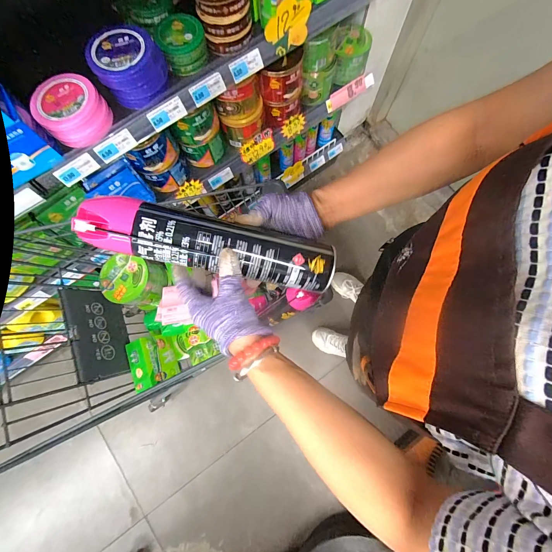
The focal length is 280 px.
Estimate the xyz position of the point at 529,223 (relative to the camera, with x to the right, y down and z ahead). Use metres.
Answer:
(0.154, -0.032, 0.172)

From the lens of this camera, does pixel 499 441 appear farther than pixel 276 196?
No

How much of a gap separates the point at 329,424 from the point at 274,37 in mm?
772

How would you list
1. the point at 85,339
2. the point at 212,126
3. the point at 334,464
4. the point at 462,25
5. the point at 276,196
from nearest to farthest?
the point at 334,464 → the point at 276,196 → the point at 85,339 → the point at 212,126 → the point at 462,25

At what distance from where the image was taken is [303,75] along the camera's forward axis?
2.811 ft

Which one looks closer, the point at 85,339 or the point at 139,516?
the point at 85,339

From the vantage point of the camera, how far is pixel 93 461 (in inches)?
48.56

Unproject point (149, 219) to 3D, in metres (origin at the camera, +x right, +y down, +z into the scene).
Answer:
(-0.136, -0.061, 0.303)

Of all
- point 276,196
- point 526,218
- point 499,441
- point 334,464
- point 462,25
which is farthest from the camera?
point 462,25

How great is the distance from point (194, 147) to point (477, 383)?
0.854 m

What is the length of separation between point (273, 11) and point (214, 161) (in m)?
0.408

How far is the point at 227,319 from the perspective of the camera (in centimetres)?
30.1

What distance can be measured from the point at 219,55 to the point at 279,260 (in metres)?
0.553

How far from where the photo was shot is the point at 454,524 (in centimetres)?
20.7

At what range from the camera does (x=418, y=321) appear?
0.730 feet

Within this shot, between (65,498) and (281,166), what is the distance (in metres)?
1.695

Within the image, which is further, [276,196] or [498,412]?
[276,196]

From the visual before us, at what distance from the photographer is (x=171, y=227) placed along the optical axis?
309mm

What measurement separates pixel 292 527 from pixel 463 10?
2.040 metres

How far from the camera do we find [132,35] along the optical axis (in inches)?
20.87

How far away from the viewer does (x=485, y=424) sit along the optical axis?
162mm

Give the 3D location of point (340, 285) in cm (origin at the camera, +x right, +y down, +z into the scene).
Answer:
(29.0, 4.5, 127.7)

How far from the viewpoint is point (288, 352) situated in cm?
120.1
